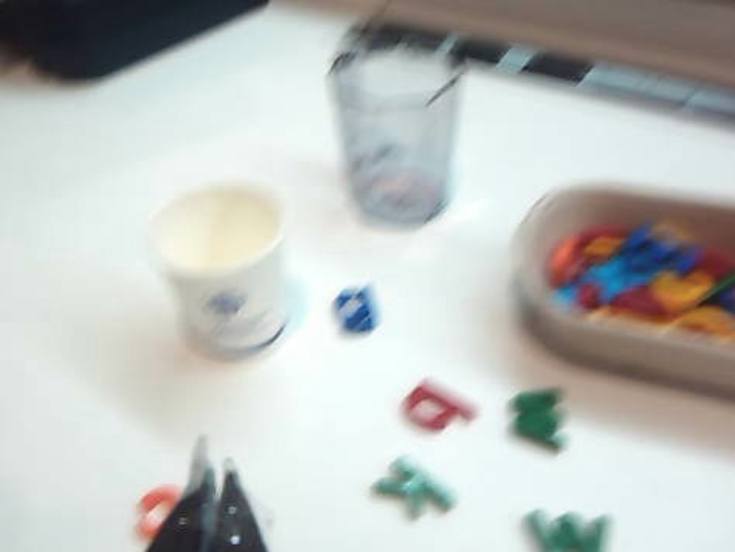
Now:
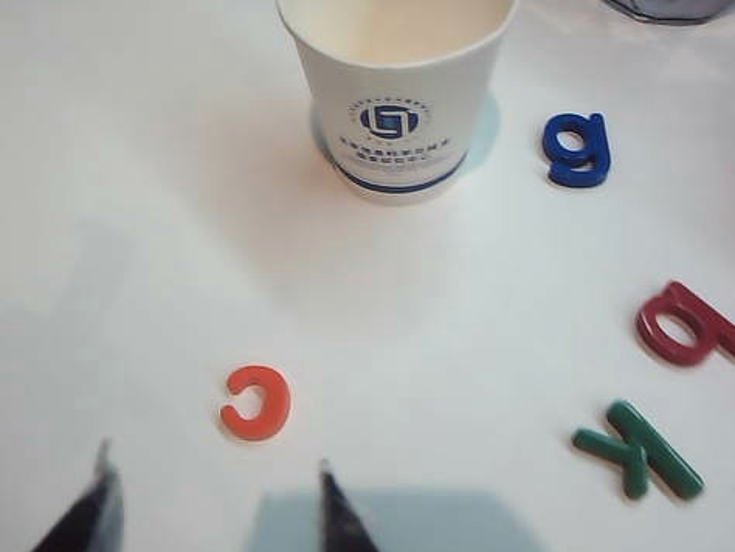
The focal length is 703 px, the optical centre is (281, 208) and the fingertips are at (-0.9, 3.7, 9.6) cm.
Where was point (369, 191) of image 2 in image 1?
[224, 357]
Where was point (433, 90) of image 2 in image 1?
[246, 281]
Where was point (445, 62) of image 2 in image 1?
[248, 262]
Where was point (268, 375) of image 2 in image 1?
[169, 490]
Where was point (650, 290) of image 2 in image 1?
[411, 387]
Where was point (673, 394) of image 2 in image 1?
[433, 449]
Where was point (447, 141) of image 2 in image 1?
[266, 312]
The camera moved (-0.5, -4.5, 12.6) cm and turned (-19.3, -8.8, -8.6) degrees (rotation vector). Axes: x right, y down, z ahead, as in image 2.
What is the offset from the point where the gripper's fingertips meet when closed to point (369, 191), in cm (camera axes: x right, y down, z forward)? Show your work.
In image 1: (224, 357)
Lens distortion: small
Without the rotation = (224, 357) rotated by (19.3, 8.8, 8.6) degrees = (329, 116)
Parallax in y = 116 - 191 = -75 px
Pixels from centre = 116 - 208 = -92 px
Depth = (focal length * move down - pixels from centre * move ahead) / parallax = (703 * (-4.5) - (-92) * 12.6) / (-75) = (-3163.5 - (-1159.2)) / (-75) = -2004.3 / (-75) = 26.7 cm
Right of the camera = (x - centre x) * depth / focal length = (369 - 281) * 26.7 / 703 = 3.3 cm
Down from the camera = (y - centre y) * depth / focal length = (191 - 208) * 26.7 / 703 = -0.6 cm
From the fingertips = (right, down, depth) - fingertips = (3.3, -0.6, 26.7) - (-0.9, 3.7, 9.6) = (4.2, -4.3, 17.1) cm
Between the fingers? no
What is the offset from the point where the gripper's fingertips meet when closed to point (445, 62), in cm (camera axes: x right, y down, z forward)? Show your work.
In image 1: (248, 262)
Lens distortion: small
Without the rotation = (248, 262) rotated by (19.3, 8.8, 8.6) degrees = (368, 24)
Parallax in x = 368 - 445 = -77 px
Pixels from centre = 368 - 281 = 87 px
Depth = (focal length * move right - pixels from centre * move ahead) / parallax = (703 * (-0.5) - 87 * 12.6) / (-77) = (-351.5 - 1096.2) / (-77) = -1447.7 / (-77) = 18.8 cm
Right of the camera = (x - centre x) * depth / focal length = (445 - 281) * 18.8 / 703 = 4.4 cm
Down from the camera = (y - centre y) * depth / focal length = (62 - 208) * 18.8 / 703 = -3.9 cm
From the fingertips = (right, down, depth) - fingertips = (4.4, -3.9, 18.8) - (-0.9, 3.7, 9.6) = (5.3, -7.6, 9.2) cm
Between the fingers? no
